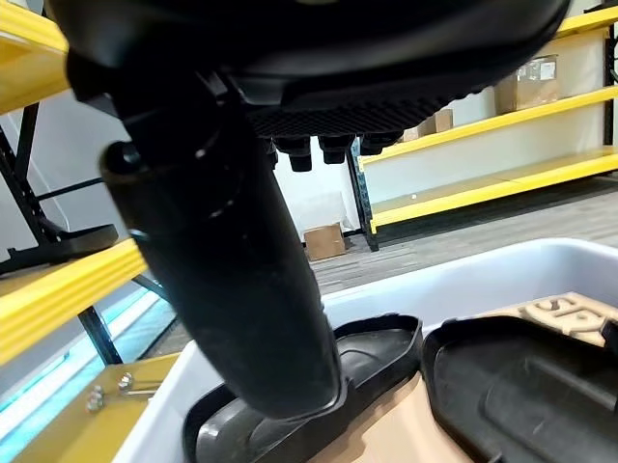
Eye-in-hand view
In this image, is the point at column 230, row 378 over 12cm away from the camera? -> no
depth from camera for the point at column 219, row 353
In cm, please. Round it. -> 6cm
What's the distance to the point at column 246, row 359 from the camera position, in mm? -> 64mm
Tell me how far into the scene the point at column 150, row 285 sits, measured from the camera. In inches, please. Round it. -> 27in
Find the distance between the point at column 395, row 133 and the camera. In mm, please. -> 88mm
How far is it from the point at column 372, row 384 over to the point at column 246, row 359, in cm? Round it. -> 24cm
